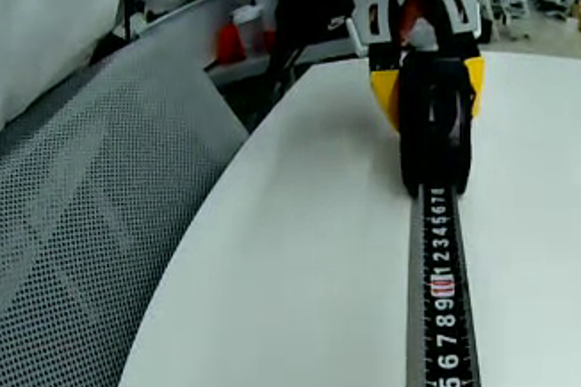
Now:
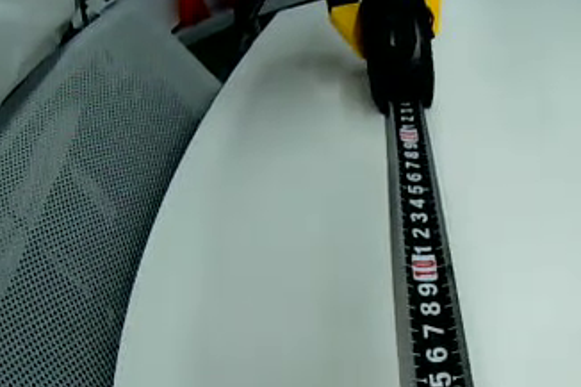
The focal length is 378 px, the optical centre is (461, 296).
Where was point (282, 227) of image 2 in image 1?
[297, 303]
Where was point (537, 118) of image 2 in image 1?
[572, 208]
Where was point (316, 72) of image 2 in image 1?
[347, 135]
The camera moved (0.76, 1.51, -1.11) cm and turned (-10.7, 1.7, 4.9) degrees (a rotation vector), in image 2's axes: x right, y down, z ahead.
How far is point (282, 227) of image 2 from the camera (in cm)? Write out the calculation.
In image 1: (297, 303)
Lens distortion: too large to triangulate
Depth by eye ≈ 18.2 cm
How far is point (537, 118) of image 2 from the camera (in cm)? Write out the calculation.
In image 1: (572, 208)
Lens distortion: too large to triangulate
Depth by eye ≈ 23.2 cm
